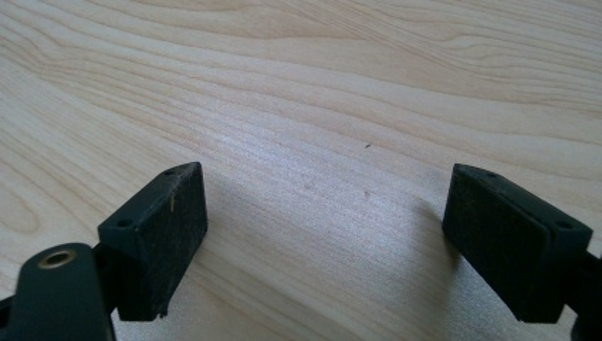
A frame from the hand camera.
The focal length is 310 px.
the spot at x=88, y=46 depth (mm)	139
the spot at x=440, y=17 range from camera (mm)	150
direct distance the spot at x=535, y=111–the spot at x=88, y=46 (mm)	195
depth diff the spot at x=535, y=111 - the spot at x=597, y=218 (mm)	20
the spot at x=401, y=56 depth (mm)	137
camera depth of the spot at x=425, y=166 (mm)	112
point-to-point distance the spot at x=401, y=56–the spot at x=597, y=218 (mm)	93
